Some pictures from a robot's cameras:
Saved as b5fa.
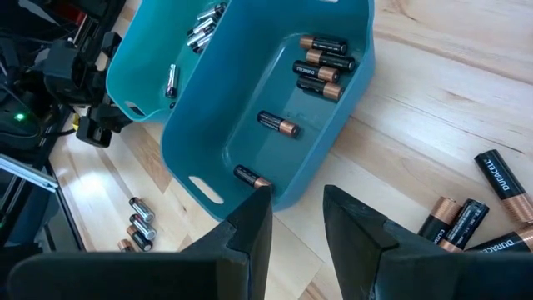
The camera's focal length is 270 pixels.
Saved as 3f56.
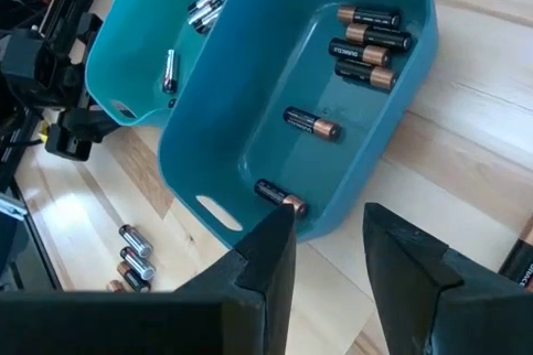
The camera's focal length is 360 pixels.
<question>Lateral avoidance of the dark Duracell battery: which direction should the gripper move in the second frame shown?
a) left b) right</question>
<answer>a</answer>
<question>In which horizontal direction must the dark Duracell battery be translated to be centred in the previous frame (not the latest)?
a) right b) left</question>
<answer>b</answer>
